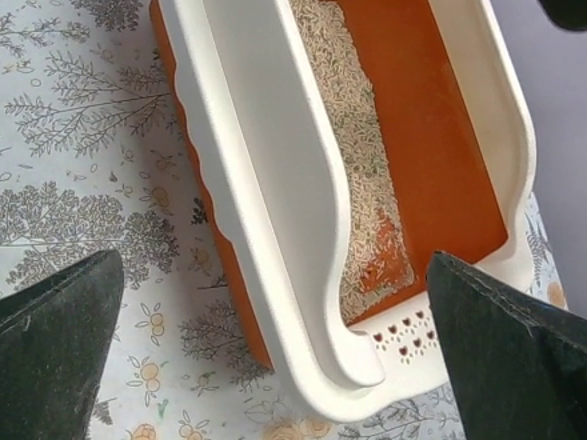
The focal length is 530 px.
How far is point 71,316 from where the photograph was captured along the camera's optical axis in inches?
4.49

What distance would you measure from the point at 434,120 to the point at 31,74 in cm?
34.7

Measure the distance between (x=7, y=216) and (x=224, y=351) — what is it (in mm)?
184

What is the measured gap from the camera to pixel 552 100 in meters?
0.742

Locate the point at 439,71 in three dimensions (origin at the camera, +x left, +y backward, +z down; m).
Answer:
(-0.135, -0.481, -0.137)

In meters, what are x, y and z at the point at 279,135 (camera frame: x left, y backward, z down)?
(0.008, -0.306, -0.050)

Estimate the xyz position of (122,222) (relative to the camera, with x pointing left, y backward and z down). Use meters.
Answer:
(0.126, -0.382, 0.001)

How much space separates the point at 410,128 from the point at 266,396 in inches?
11.26

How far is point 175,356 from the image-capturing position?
38.5cm

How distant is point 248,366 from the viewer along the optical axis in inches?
16.45

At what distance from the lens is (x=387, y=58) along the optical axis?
0.523 meters

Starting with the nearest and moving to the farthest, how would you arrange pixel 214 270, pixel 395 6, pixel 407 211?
1. pixel 214 270
2. pixel 395 6
3. pixel 407 211

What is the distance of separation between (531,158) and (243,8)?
0.268 metres

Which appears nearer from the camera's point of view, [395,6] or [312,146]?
[312,146]

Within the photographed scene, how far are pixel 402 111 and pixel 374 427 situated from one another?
30.1 centimetres

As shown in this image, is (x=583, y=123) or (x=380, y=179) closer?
(x=380, y=179)

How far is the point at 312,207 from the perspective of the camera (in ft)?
0.986

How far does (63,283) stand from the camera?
0.113 metres

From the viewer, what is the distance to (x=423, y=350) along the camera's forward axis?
1.241ft

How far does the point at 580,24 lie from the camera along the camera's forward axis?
0.245 meters

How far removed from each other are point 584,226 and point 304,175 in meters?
0.594

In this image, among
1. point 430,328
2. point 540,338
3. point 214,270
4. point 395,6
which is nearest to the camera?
point 540,338

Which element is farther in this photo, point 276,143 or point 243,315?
point 243,315
